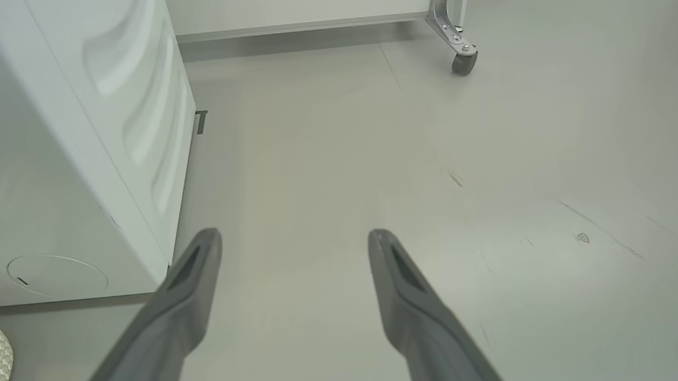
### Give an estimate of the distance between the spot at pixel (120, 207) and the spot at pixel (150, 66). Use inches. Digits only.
8.4

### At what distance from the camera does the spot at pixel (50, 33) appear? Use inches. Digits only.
9.7

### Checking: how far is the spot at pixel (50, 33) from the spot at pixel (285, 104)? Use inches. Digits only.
20.4

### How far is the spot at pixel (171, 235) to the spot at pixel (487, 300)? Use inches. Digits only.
15.9

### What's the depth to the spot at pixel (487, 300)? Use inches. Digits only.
19.0

